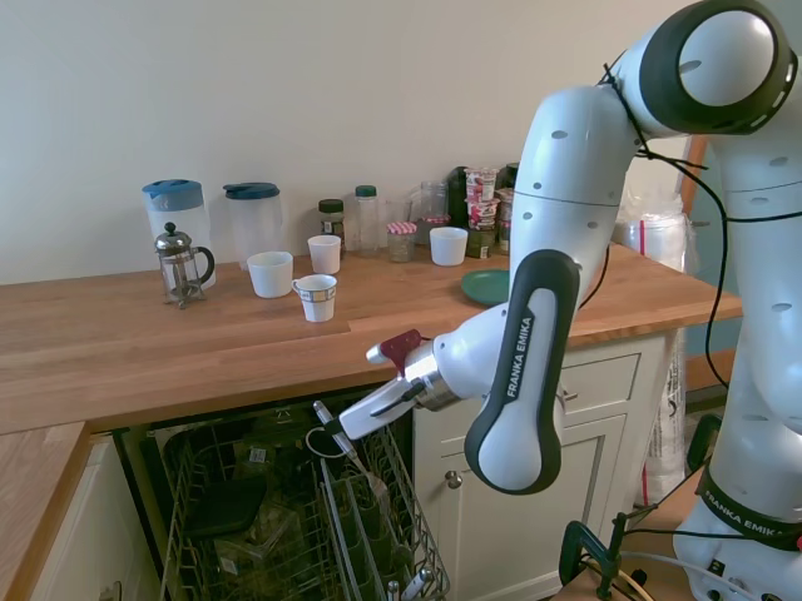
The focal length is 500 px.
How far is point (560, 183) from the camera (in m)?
0.48
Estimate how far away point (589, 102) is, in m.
0.47
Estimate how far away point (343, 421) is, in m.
0.60
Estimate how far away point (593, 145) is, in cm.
46.8
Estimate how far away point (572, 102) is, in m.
0.47
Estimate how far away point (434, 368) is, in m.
0.60
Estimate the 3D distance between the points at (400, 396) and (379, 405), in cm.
2.8
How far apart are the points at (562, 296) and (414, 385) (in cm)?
21.6
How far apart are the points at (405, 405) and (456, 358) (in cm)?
8.3
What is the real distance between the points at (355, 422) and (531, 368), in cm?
22.1
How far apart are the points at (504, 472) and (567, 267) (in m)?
0.21
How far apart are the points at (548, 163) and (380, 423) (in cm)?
33.6
